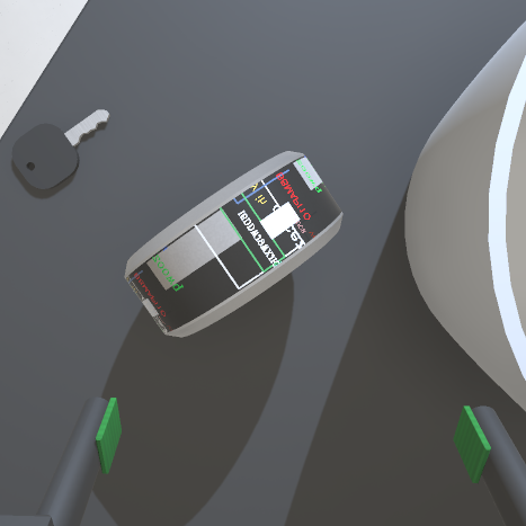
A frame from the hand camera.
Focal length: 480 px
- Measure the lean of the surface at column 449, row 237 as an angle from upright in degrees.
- 8°
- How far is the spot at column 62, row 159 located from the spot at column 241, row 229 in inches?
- 5 inches
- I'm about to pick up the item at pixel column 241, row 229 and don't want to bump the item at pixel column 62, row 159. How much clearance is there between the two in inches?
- 2 inches
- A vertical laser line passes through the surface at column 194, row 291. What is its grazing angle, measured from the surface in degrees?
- 65°
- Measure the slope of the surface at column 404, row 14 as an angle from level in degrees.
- 0°
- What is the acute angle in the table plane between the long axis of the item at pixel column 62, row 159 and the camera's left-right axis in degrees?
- 35°
